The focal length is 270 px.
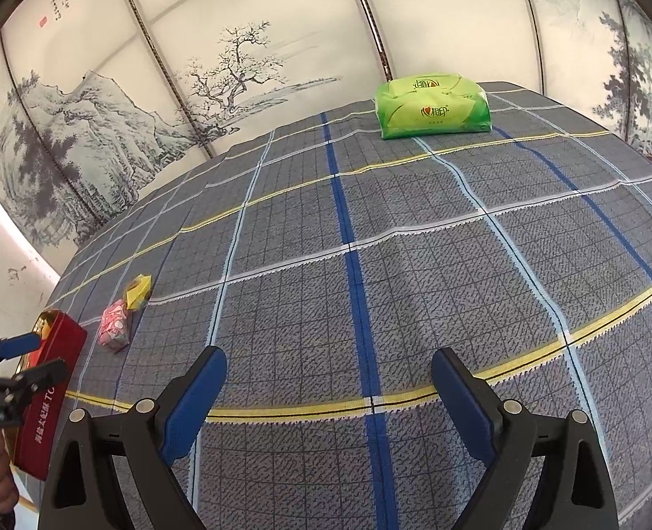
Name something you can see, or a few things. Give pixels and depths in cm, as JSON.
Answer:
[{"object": "green tissue pack", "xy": [433, 106], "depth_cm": 24.7}]

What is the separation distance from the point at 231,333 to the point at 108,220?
2.919ft

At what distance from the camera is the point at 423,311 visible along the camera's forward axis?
136 mm

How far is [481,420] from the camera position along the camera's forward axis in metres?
0.06

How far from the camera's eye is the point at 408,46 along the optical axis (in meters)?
0.46

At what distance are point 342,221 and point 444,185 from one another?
9.1cm

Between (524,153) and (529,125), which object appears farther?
(529,125)

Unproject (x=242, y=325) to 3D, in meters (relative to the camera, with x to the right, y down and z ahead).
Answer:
(-0.055, 0.040, 0.172)

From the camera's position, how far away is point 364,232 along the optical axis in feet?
0.64

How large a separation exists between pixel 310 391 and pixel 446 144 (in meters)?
0.27

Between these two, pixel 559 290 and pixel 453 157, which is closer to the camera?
pixel 559 290

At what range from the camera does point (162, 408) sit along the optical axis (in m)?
0.06

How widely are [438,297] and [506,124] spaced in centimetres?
28.4

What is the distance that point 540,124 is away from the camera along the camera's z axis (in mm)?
237

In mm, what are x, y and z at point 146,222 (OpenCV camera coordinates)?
(-329, -81, 416)

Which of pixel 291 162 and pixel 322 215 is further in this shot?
pixel 291 162

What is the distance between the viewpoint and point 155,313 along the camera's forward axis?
21.6 centimetres

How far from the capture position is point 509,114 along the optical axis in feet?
0.90
